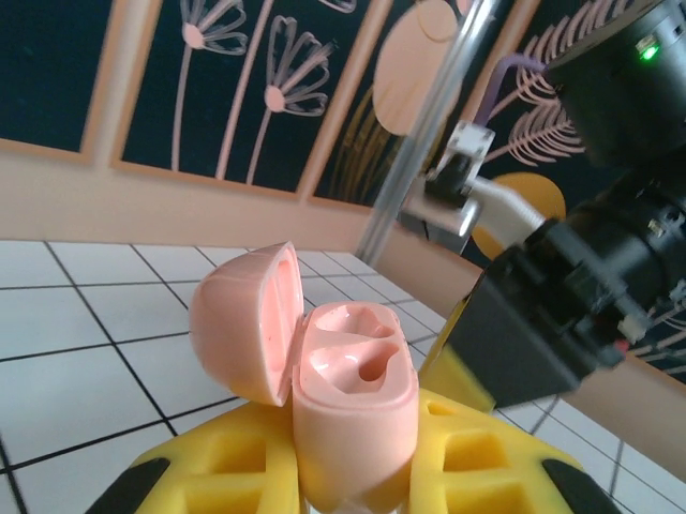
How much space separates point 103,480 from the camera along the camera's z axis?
0.877ft

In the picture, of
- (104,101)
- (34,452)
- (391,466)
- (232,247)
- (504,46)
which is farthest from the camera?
(504,46)

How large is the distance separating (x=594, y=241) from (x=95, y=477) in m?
0.321

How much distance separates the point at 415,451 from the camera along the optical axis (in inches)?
2.61

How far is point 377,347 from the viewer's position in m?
0.077

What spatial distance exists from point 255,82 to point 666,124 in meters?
0.512

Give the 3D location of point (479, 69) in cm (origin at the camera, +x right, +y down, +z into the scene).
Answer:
(28.0, -38.5, 85.1)

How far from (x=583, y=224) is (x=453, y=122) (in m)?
0.729

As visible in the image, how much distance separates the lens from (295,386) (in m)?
0.066

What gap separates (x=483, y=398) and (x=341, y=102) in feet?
2.082

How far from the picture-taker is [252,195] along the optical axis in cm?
68.1

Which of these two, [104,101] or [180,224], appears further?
[180,224]

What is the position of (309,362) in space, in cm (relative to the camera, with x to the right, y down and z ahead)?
(-0.5, 1.7, 7.0)

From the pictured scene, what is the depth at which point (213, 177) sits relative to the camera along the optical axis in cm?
61.2

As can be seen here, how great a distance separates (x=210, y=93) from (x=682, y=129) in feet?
1.658

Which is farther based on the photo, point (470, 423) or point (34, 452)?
point (34, 452)

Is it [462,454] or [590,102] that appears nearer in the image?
[462,454]

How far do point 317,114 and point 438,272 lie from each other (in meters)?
0.415

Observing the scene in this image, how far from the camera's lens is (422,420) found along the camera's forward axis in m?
0.075

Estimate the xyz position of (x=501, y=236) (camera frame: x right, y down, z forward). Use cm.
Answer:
(8.7, -1.3, 23.0)

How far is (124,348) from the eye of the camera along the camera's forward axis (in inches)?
15.10

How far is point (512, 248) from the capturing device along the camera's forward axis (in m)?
0.197

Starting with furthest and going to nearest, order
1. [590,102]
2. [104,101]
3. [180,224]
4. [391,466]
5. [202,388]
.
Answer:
[180,224] → [104,101] → [202,388] → [590,102] → [391,466]
